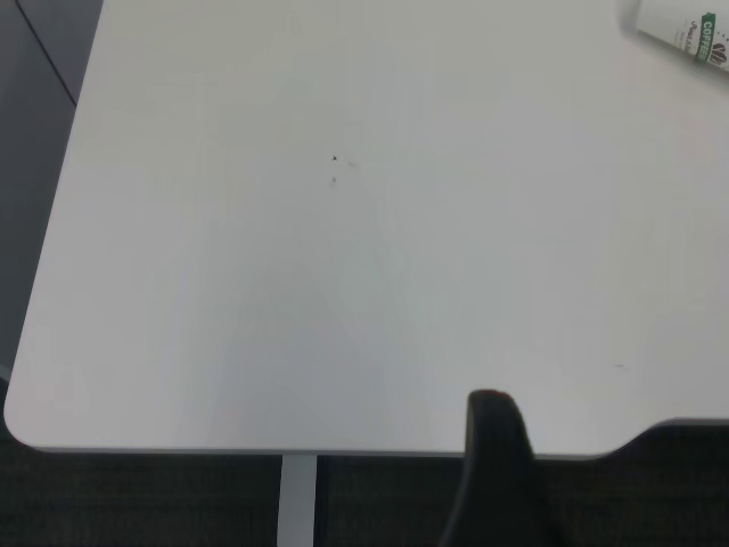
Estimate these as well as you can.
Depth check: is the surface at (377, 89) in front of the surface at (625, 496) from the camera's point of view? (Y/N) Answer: Y
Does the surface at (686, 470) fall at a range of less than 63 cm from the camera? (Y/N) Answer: N
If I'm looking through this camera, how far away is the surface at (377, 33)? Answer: 61.3 cm
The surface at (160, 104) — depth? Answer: 58.1 cm
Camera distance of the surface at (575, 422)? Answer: 47.2 cm
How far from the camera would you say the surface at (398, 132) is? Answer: 57.0 cm
